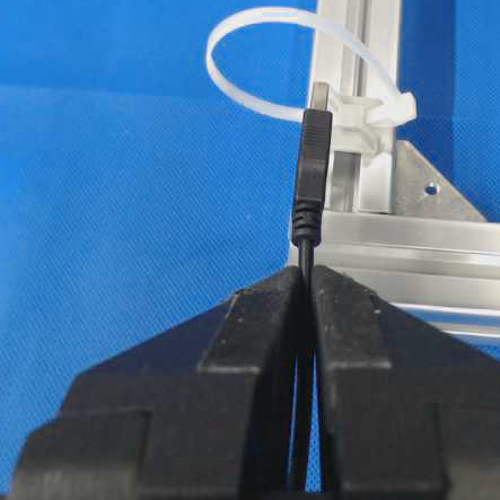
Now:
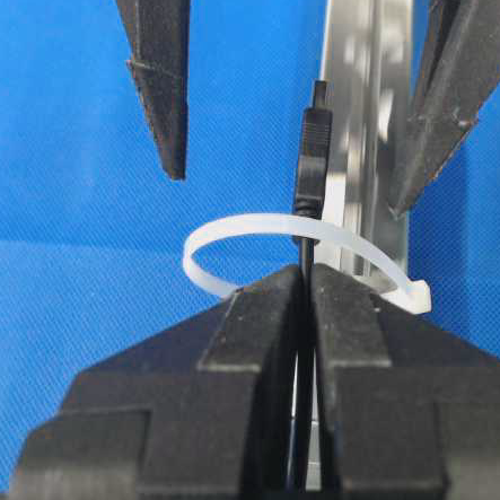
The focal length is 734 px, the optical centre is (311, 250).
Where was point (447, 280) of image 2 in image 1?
[435, 119]
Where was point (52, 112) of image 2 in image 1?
out of view
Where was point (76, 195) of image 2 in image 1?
[109, 53]
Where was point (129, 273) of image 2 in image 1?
[156, 116]
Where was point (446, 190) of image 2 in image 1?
[436, 47]
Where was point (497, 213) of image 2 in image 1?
[481, 66]
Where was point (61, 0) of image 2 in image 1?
out of view
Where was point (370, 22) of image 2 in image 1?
out of view
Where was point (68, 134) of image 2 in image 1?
[100, 3]
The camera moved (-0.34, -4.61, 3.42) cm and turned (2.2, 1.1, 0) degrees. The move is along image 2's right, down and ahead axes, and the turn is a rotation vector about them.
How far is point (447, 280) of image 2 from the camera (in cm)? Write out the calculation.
Match in image 1: (435, 119)
Lens distortion: small
Corrected for the turn = (435, 119) rotated by (-2.2, -1.1, 0) degrees = (420, 148)
Disparity in y = 148 - 280 = -132 px
Pixels from centre = 148 - 250 = -102 px
Depth = (focal length * move down - pixels from centre * move ahead) / disparity = (734 * (-4.61) - (-102) * 3.42) / (-132) = (-3383.74 - (-348.84)) / (-132) = -3034.9 / (-132) = 23.0 cm
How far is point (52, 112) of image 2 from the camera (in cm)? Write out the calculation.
Match in image 1: out of view, so can't triangulate
Depth by eye ≈ 26.4 cm
